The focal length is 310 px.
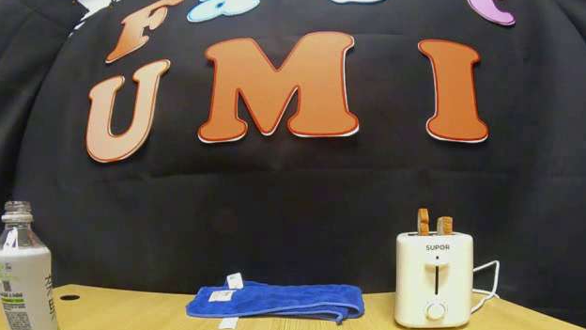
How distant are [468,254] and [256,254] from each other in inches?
20.03

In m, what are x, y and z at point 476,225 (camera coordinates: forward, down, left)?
(0.657, 0.151, -0.470)

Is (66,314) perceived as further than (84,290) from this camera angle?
No

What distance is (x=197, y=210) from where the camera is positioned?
761mm

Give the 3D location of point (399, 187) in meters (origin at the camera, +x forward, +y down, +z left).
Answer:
(0.699, 0.055, -0.257)

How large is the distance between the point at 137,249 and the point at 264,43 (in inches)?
29.34

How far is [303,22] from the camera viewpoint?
0.792 meters

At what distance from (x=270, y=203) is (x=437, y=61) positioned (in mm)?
628

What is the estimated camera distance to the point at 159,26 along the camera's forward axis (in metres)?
0.900

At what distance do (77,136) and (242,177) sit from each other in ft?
2.170

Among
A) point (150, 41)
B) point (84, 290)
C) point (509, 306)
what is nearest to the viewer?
point (509, 306)

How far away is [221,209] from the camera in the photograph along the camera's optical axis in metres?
0.754

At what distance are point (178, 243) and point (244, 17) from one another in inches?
30.67

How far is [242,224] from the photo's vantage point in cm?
74.3

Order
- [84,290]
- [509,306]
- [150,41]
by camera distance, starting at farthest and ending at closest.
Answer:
[150,41] > [84,290] > [509,306]

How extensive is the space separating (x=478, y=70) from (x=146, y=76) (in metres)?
0.963

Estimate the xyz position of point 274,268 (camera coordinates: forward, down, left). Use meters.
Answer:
(0.720, 0.293, 0.049)

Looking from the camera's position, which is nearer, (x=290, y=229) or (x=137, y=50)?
(x=290, y=229)

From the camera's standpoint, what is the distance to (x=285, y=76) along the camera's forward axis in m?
0.751

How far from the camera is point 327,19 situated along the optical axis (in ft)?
2.582

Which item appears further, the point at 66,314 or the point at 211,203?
the point at 211,203

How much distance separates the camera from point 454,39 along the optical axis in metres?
0.731

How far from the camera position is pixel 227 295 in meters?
0.624
